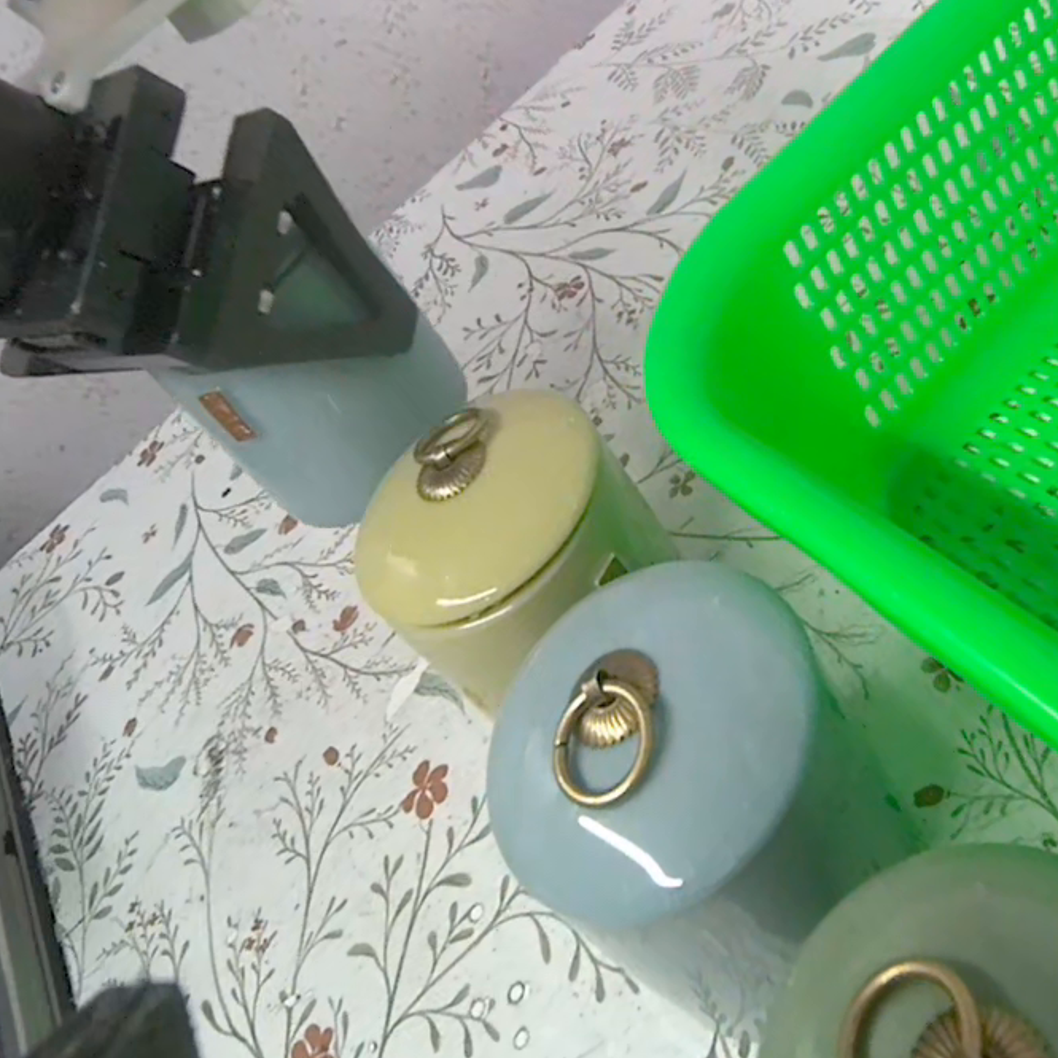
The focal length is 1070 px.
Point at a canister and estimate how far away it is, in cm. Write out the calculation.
Location: (691, 812)
Opposite edges: (570, 917), (812, 649)
Size in pixels = sqrt((812 - 570)**2 + (917 - 649)**2) = 361 px
True size ~ 7.1 cm
Distance from the camera = focal length * true size / size in pixels = 1070 * 7.1 / 361 = 21.0 cm
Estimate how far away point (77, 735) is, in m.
0.473
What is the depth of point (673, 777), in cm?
21.8
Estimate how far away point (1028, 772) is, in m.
0.283
